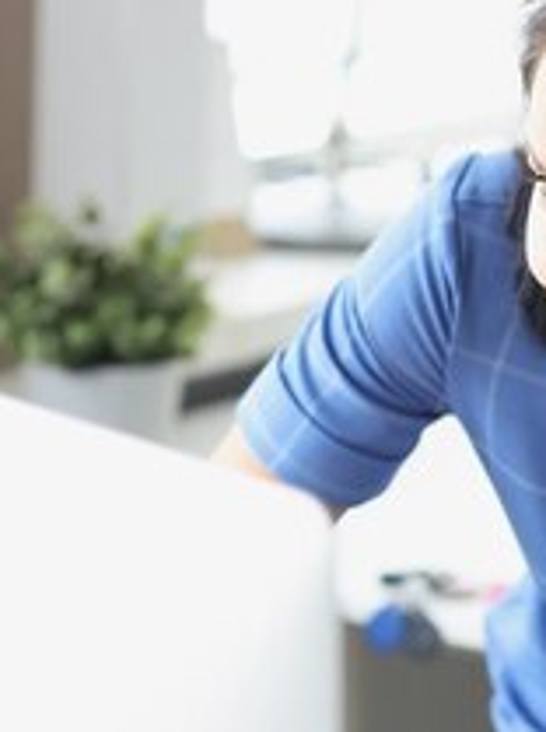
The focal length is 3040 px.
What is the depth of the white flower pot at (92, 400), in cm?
247.3
